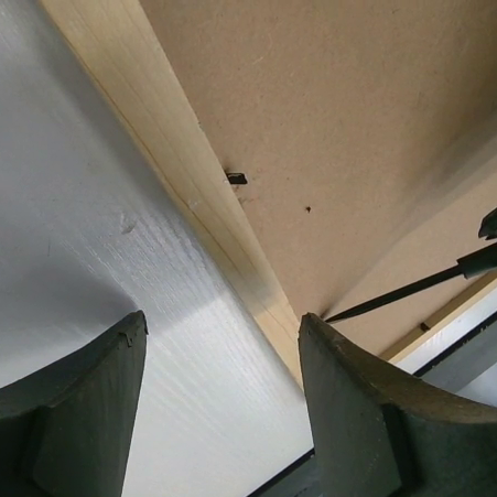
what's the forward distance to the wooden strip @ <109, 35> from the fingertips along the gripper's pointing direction Estimated 1.2 cm.
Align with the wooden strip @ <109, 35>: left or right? Looks like left.
